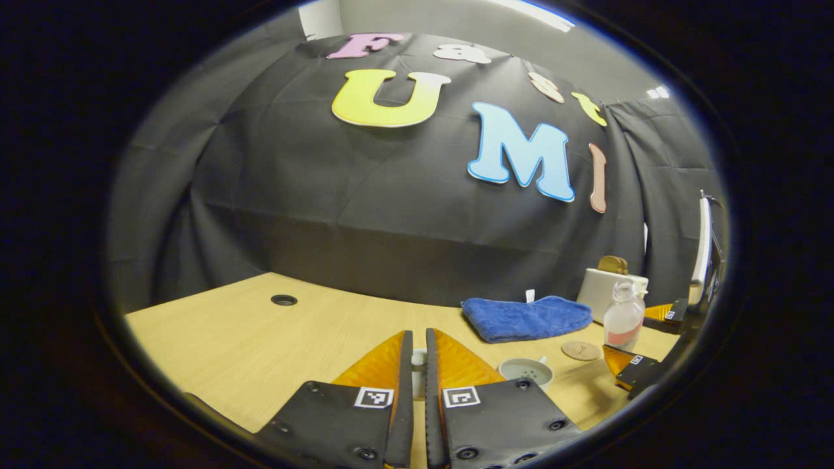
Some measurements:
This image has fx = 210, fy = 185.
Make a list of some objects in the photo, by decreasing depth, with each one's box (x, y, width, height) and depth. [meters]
- blue letter M: [468, 102, 107, 100]; 0.531 m
- yellow letter U: [332, 69, 119, 59]; 0.471 m
- blue towel: [461, 296, 131, 47]; 0.364 m

